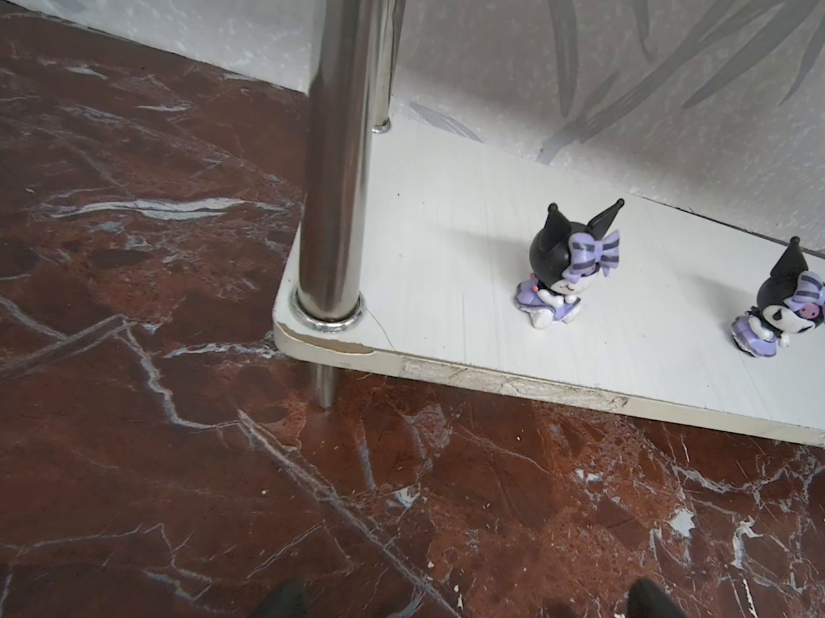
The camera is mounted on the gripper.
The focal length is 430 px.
Is the paler purple figurine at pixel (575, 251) most distant from the right or left edge of the photo? Answer: left
Which vertical edge of the frame is the closest one to the paler purple figurine, left or right? Answer: right
